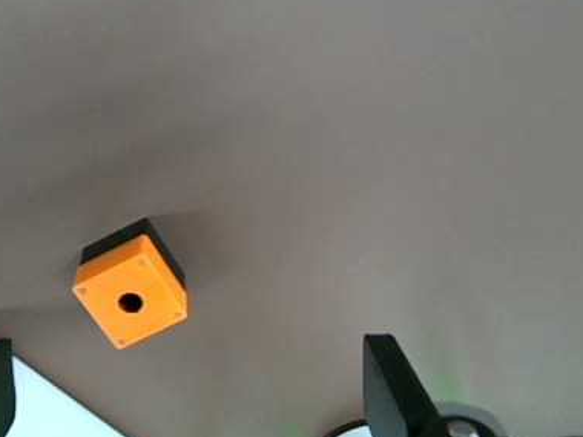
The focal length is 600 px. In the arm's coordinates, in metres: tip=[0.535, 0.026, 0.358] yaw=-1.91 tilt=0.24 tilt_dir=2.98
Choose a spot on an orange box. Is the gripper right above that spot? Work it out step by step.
Orange box: pixel (129, 282)
Where the gripper would land: (190, 53)
Gap right in the picture ≈ -0.058 m
Gap up in the picture ≈ -0.184 m
Picture right, in the arm's axes = (cos(yaw), sin(yaw)) = (cos(-1.91), sin(-1.91)) = (-0.333, -0.943)
Picture up, in the arm's axes = (-sin(yaw), cos(yaw)) = (0.943, -0.333)
Move = gap right × picture right + gap up × picture up = -0.058 × (-0.333, -0.943) + (-0.184) × (0.943, -0.333) = (-0.154, 0.116) m
New position = tip + move = (0.535, 0.026) + (-0.154, 0.116) = (0.381, 0.142) m
Length of the move = √((-0.154)² + 0.116²) = 0.193 m
Lined up (within 0.02 m)? 0.193 ≥ 0.02, so no
